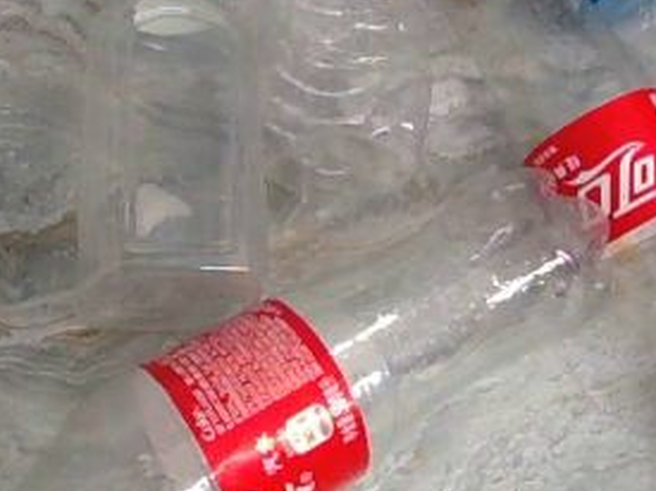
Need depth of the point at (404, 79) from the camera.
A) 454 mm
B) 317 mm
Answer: B) 317 mm
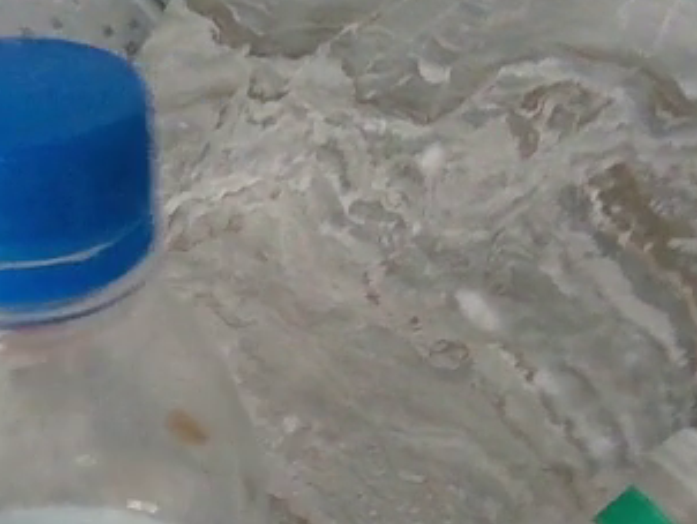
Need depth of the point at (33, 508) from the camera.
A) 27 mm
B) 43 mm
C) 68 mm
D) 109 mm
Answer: D) 109 mm
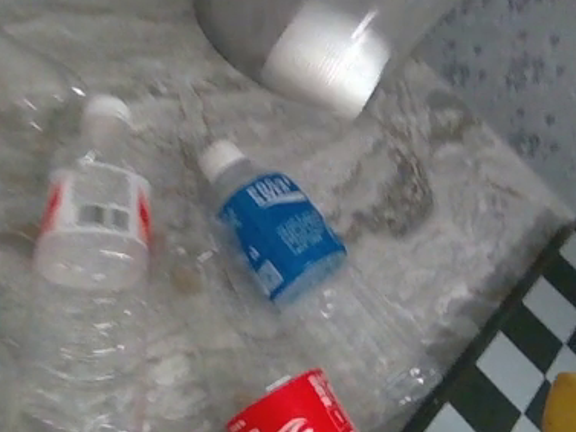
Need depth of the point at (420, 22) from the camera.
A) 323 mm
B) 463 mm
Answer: B) 463 mm
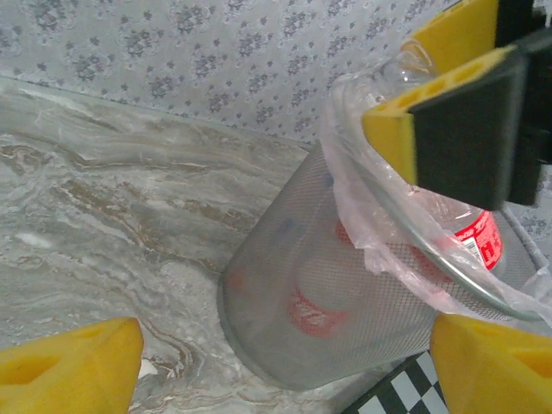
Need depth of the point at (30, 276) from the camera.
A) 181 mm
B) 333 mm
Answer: B) 333 mm
